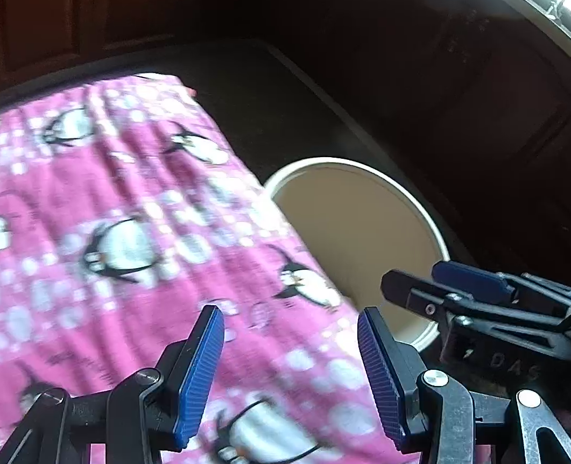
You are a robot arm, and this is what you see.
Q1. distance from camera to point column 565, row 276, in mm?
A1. The camera sees point column 565, row 276 at a depth of 739 millimeters.

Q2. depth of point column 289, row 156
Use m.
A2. In this image, the depth of point column 289, row 156 is roughly 1.08 meters.

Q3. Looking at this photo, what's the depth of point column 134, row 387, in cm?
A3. The z-distance from the camera to point column 134, row 387 is 7 centimeters.

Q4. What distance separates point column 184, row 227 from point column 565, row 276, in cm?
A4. Point column 565, row 276 lies at a distance from point column 184, row 227 of about 107 centimeters.

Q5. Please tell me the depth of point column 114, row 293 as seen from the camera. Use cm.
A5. The distance from the camera to point column 114, row 293 is 18 centimeters.

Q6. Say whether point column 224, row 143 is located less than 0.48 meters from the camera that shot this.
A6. yes

